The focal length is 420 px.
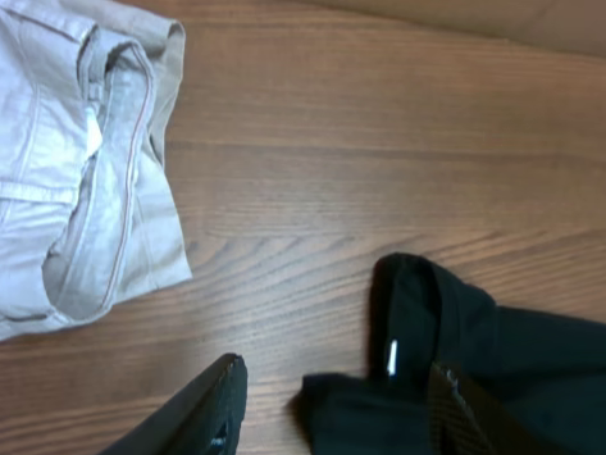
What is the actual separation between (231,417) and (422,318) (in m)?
0.33

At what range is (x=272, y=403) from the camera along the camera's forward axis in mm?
354

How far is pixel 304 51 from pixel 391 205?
0.18 meters

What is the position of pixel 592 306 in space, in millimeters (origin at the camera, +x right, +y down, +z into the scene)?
(352, 97, 473)

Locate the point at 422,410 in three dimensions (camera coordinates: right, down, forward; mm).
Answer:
(97, 149, 329)

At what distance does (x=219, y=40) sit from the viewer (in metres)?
0.41

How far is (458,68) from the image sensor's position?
49.0 centimetres

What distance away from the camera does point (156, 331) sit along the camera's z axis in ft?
1.12

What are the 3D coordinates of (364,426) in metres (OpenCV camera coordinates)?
(0.048, 0.153, 0.316)

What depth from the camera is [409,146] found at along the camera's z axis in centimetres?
44.7

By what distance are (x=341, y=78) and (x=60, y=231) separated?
0.978 feet

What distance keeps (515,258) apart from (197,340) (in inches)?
13.80

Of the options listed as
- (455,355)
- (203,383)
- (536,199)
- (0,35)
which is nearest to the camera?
(203,383)

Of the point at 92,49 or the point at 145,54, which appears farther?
the point at 145,54

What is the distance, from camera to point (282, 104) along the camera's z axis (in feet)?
1.36

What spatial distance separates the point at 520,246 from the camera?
1.515 ft

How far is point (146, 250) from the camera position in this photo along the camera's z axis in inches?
12.95

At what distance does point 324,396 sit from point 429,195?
23.6 cm

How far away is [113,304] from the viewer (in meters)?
0.34

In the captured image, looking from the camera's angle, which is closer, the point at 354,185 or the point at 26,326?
the point at 26,326

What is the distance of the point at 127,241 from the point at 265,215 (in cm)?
11.8

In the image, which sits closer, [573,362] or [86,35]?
[86,35]

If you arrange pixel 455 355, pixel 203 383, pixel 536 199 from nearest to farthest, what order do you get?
pixel 203 383 < pixel 455 355 < pixel 536 199
